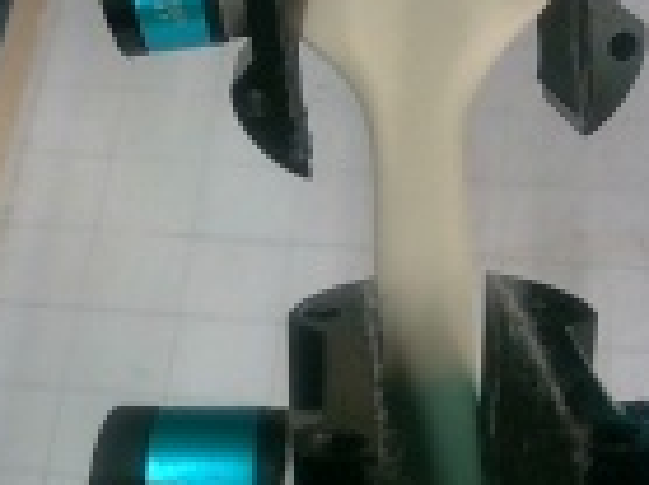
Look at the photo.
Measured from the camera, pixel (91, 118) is 256 mm away.
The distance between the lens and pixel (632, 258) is 229 mm.
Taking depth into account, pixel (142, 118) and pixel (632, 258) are 122 mm apart.
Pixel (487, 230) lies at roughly 234 mm from the camera.
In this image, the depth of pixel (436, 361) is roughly 96 mm.
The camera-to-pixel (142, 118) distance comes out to 255 mm.
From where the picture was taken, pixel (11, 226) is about 244 mm away.
